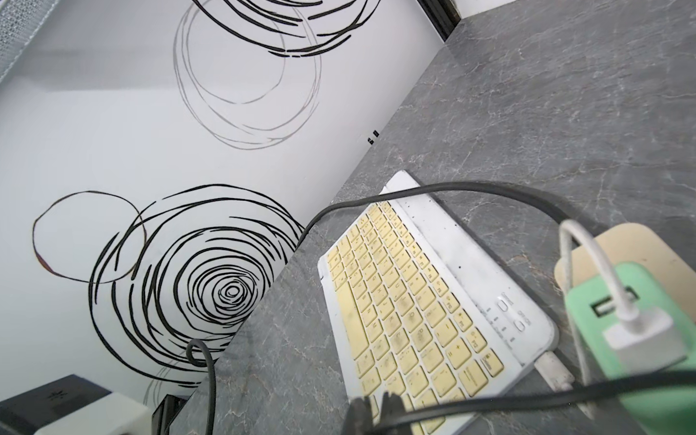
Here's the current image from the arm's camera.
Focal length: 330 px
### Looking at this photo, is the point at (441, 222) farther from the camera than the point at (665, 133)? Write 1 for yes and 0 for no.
1

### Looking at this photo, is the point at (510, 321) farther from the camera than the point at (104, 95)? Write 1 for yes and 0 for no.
0

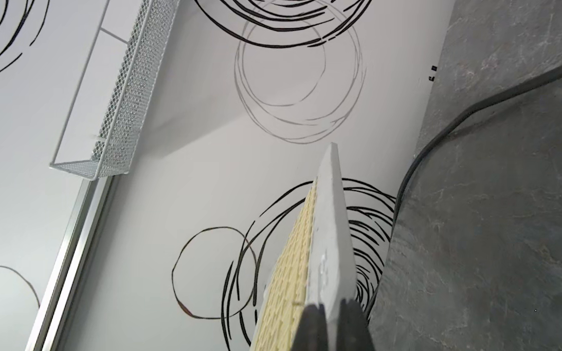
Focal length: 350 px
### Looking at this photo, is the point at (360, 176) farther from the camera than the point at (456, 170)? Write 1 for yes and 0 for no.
1

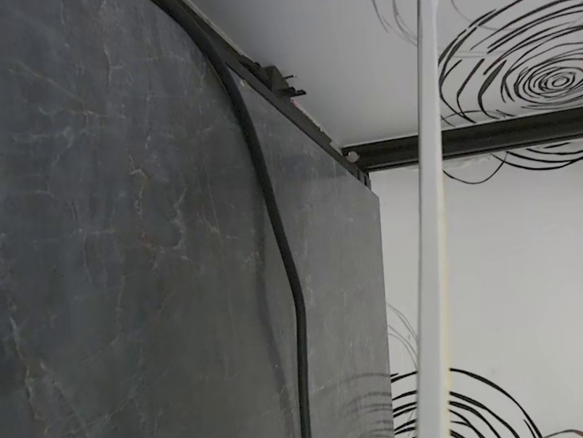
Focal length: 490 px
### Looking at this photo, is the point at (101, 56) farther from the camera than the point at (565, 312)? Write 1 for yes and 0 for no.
0

